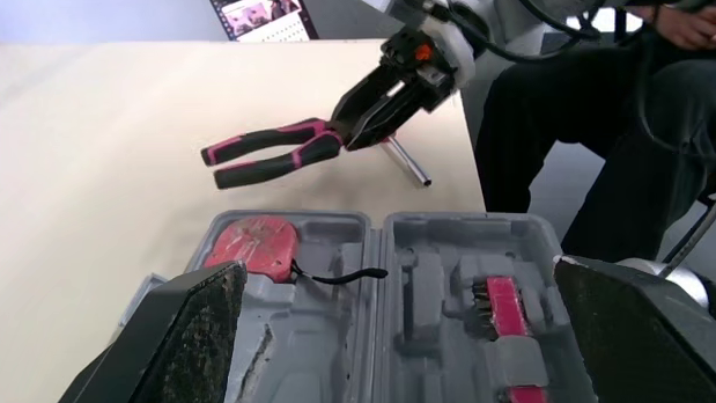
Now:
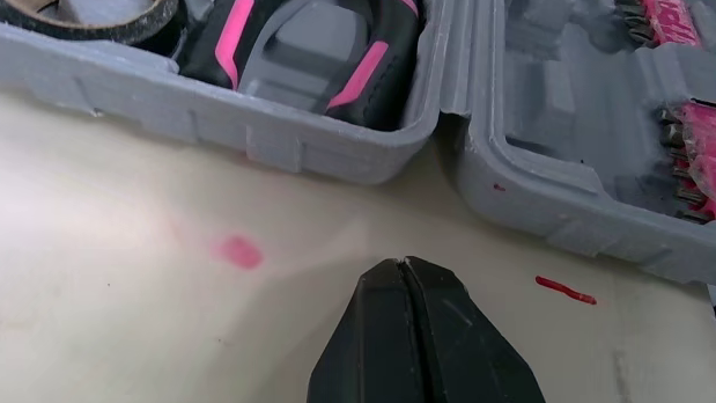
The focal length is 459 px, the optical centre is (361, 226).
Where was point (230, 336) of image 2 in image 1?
out of view
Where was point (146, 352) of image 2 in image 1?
out of view
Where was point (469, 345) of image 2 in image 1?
on the gripper
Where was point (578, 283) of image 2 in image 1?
out of view
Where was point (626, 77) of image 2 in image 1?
[481, 365]
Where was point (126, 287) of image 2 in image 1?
out of view
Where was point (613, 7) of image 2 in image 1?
[473, 303]
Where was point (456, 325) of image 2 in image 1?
on the gripper
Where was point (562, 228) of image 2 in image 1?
out of view
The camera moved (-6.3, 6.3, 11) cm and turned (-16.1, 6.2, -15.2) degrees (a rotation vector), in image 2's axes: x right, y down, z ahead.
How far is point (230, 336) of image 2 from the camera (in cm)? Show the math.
Same point in image 1: out of view, so can't triangulate
Estimated depth ≈ 9.4 cm
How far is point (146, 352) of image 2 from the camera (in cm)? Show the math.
Same point in image 1: out of view, so can't triangulate
Estimated depth ≈ 9.0 cm
